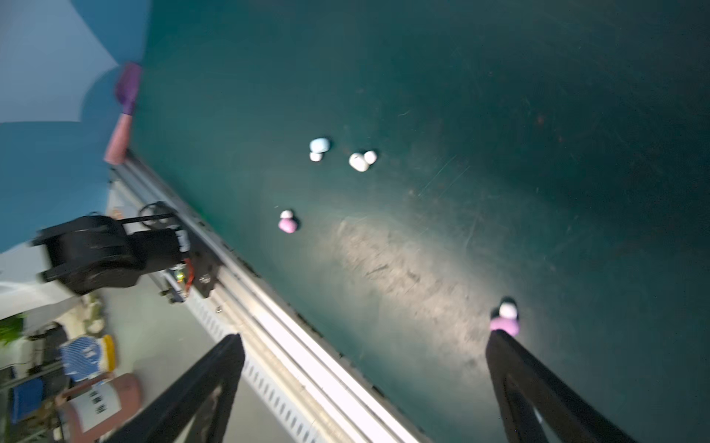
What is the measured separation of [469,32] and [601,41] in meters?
0.092

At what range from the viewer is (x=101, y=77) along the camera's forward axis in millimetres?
483

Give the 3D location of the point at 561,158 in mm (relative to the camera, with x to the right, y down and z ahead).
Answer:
(156, -35, 189)

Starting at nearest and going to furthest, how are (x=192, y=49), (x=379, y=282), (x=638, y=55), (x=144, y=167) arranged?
(x=638, y=55), (x=379, y=282), (x=192, y=49), (x=144, y=167)

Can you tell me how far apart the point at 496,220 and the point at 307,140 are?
0.711 feet

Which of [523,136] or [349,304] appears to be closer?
[523,136]

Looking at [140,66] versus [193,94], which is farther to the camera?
[140,66]

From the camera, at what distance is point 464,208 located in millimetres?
222

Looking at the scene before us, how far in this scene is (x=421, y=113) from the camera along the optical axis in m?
0.237

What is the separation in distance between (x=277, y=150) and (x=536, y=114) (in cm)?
27.7

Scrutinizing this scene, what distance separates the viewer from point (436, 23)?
22.8 cm

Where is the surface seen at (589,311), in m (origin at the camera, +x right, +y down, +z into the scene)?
(0.173, 0.072, 0.184)

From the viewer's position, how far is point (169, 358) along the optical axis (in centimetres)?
46.9

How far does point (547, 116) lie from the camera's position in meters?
0.192

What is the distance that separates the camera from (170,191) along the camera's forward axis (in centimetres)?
45.2

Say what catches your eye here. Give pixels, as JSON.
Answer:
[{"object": "pink earbud", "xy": [503, 322]}]

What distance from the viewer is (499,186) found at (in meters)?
0.209

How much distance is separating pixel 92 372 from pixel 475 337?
0.847 metres
